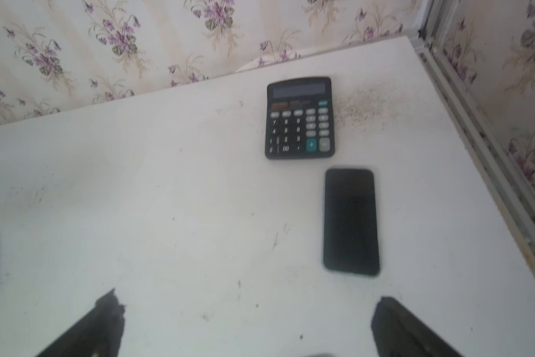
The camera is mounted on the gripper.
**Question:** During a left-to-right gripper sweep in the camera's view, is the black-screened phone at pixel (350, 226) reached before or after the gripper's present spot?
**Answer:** After.

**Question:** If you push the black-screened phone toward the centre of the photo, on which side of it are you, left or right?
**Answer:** Right.

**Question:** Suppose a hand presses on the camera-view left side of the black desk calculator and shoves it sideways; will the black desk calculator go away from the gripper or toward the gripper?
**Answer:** Away from the gripper.

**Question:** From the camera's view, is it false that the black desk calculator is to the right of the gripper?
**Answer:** No.

